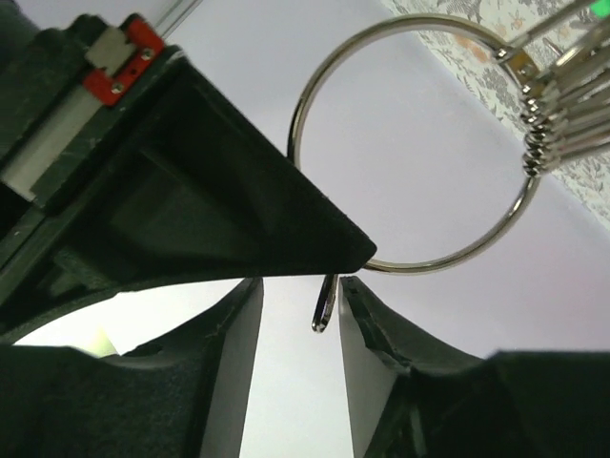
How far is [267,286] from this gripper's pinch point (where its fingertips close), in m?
0.625

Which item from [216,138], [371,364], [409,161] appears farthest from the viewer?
[409,161]

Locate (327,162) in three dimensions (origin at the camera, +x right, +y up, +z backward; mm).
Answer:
(40, 142, -742)

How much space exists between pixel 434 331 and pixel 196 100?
0.684 metres

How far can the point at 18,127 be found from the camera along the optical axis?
3.24 inches

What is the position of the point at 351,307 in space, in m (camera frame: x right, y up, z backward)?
(0.013, -0.021, -0.107)

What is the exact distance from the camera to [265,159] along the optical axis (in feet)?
0.360

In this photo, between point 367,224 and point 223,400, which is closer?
point 223,400

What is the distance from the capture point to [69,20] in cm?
69.0

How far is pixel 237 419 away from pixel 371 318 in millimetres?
46

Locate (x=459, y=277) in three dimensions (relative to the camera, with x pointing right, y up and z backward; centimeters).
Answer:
(28.2, -8.0, -68.3)

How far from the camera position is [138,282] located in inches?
4.34

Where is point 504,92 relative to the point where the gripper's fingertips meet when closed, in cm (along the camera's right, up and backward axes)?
(30.5, 23.5, -41.1)

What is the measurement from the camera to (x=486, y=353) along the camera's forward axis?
671 millimetres

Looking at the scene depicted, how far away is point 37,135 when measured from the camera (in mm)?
85

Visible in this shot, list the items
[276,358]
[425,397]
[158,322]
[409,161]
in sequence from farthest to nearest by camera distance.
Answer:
1. [158,322]
2. [276,358]
3. [409,161]
4. [425,397]

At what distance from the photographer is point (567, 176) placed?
0.584 metres

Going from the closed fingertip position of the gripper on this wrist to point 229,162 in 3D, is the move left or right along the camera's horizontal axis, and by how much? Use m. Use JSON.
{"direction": "left", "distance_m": 0.019}

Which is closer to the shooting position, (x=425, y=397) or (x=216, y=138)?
(x=425, y=397)

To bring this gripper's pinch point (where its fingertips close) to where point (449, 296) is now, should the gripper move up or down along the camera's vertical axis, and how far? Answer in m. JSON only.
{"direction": "down", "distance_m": 0.097}

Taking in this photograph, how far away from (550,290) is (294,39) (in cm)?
68.8

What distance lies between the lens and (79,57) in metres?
0.081

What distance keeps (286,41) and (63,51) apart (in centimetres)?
77.5

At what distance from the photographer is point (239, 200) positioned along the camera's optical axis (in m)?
0.113

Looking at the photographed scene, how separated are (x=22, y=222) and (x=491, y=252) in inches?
27.95

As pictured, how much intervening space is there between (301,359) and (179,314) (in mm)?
286
